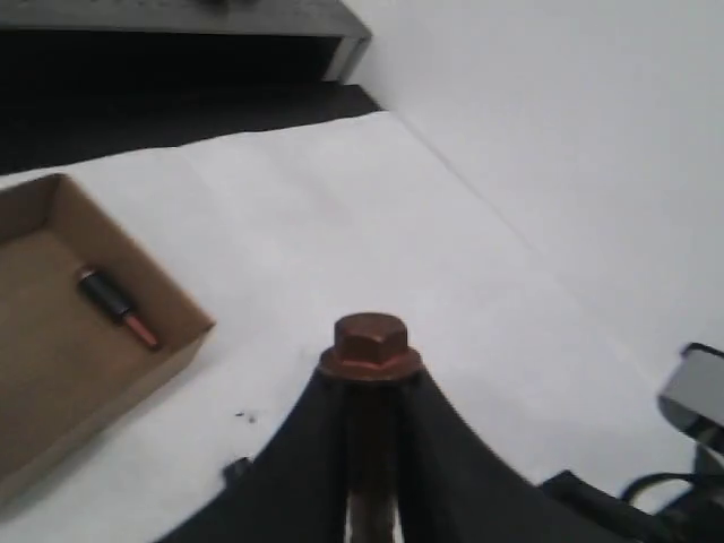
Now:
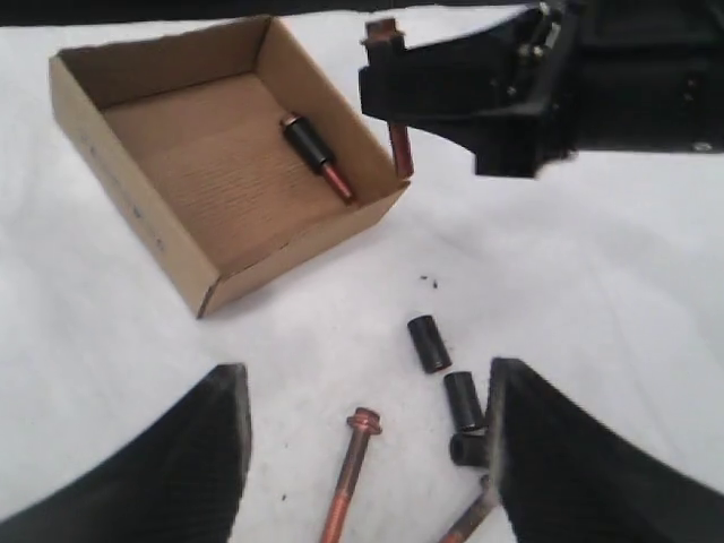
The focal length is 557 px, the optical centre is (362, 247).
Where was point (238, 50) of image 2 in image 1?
[21, 210]
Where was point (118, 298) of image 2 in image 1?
out of view
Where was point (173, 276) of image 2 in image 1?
out of view
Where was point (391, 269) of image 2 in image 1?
[206, 414]
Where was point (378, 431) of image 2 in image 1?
out of view
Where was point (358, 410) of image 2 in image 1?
out of view
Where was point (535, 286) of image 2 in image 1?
hidden
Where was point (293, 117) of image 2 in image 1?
[89, 270]
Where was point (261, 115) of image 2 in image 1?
[54, 271]
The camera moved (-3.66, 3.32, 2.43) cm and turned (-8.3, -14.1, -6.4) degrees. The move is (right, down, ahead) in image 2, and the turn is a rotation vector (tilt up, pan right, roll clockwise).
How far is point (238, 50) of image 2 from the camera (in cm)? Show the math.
Same point in image 1: (21, 210)
Lens distortion: small
Without the rotation = (21, 210) rotated by (8.3, 14.1, 6.4) degrees = (192, 108)
Disparity in y = 108 - 50 = 58 px
Pixels from centre = 108 - 247 = -139 px
Depth = (focal length * move down - pixels from centre * move ahead) / disparity = (557 * 3.32 - (-139) * 2.43) / 58 = (1849.24 - (-337.77)) / 58 = 2187.01 / 58 = 37.7 cm
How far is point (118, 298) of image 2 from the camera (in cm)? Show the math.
Same point in image 1: out of view, so can't triangulate
Depth by eye: about 29.5 cm
